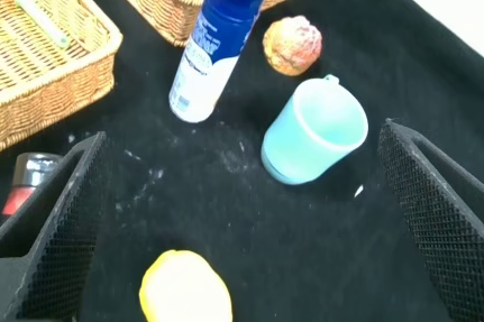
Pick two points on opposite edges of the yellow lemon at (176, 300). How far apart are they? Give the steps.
Physical size ≈ 6.5 cm
Opposite edges: (140, 300), (230, 300)
Size in the image = 230 − 140 = 90 px
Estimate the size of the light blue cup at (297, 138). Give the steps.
Physical size ≈ 11.3 cm
Opposite edges: (264, 164), (354, 97)
Size in the image = √((354 − 264)² + (164 − 97)²) = 112 px
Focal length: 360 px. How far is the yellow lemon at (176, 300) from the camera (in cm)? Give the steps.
Depth = focal length × physical size / size in the image = 360 × 6.5 / 90 = 26.0 cm
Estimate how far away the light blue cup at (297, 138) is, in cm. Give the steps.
Depth = focal length × physical size / size in the image = 360 × 11.3 / 112 = 36.3 cm
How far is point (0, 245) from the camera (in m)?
0.08
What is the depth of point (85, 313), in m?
0.28
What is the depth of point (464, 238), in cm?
9.1
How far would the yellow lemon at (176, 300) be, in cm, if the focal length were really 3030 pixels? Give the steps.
Depth = focal length × physical size / size in the image = 3030 × 6.5 / 90 = 218.8 cm
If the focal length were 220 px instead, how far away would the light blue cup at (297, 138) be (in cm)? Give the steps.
Depth = focal length × physical size / size in the image = 220 × 11.3 / 112 = 22.2 cm
